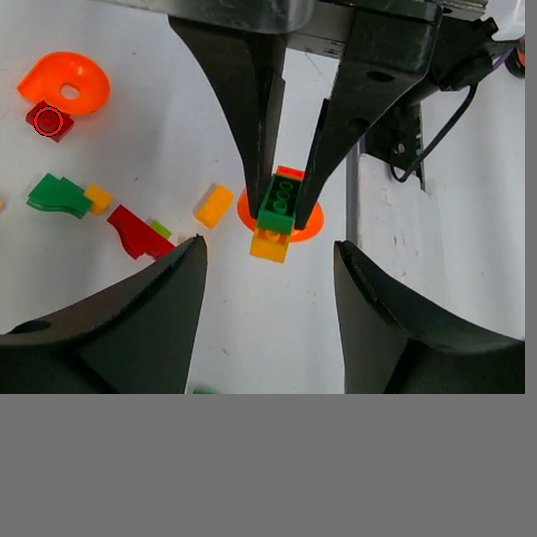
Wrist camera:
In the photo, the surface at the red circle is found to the left of the gripper.
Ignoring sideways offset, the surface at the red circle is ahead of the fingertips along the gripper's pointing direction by 131 mm.
